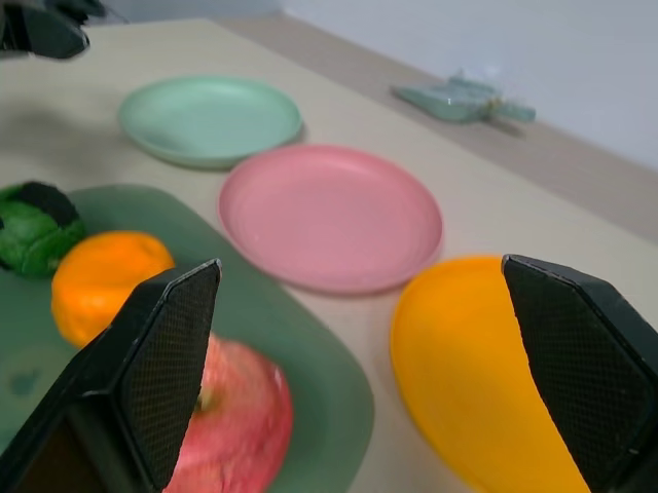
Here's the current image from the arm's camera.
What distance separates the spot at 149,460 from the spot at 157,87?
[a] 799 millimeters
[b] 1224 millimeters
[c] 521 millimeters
c
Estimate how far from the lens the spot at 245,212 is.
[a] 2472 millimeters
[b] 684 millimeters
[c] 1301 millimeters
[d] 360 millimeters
d
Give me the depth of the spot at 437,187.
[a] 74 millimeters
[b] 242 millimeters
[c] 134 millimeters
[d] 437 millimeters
d
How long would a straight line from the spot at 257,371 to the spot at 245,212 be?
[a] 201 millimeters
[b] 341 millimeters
a
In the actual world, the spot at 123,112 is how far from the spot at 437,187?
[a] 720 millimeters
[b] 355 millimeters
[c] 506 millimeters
b
